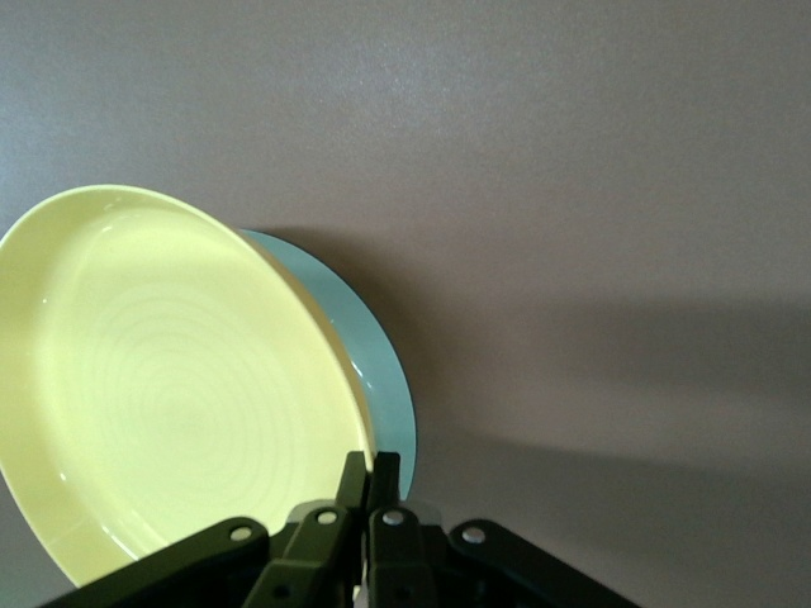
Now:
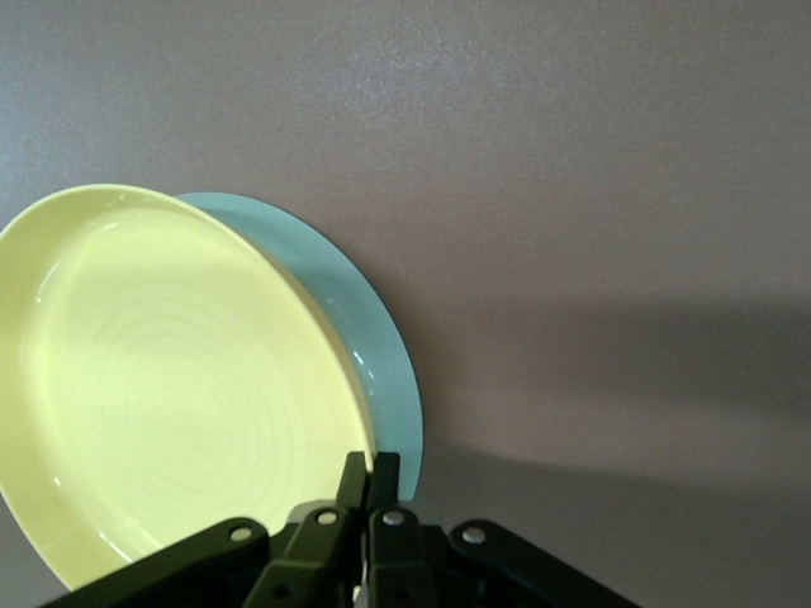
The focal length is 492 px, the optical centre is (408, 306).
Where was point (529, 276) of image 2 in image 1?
[504, 306]
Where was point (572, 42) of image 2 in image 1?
[537, 111]
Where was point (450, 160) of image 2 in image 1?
[437, 206]
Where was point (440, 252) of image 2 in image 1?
[429, 284]
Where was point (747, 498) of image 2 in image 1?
[688, 493]
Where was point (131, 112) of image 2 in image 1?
[159, 158]
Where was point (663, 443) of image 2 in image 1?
[619, 447]
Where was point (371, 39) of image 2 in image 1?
[369, 103]
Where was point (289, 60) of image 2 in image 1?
[298, 118]
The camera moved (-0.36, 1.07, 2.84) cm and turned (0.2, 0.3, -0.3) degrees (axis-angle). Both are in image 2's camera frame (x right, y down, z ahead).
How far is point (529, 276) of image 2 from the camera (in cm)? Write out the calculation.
Match in image 1: (504, 306)
Lens distortion: small
Corrected for the turn = (504, 306) rotated by (-0.2, -0.3, 0.3) degrees = (501, 308)
Shift in y = 308 - 276 = 32 px
Pixels from centre = 308 - 306 = 2 px
Depth = (focal length × move down - pixels from centre × move ahead) / shift = (492 × 1.07 - 2 × 2.84) / 32 = (526.44 - 5.68) / 32 = 520.76 / 32 = 16.3 cm
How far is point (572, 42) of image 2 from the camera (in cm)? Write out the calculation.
Match in image 1: (537, 111)
Lens distortion: small
Corrected for the turn = (537, 111) rotated by (-0.2, -0.3, 0.3) degrees = (535, 114)
Shift in y = 114 - 42 = 72 px
Pixels from centre = 114 - 306 = -192 px
Depth = (focal length × move down - pixels from centre × move ahead) / shift = (492 × 1.07 - (-192) × 2.84) / 72 = (526.44 - (-545.28)) / 72 = 1071.72 / 72 = 14.9 cm
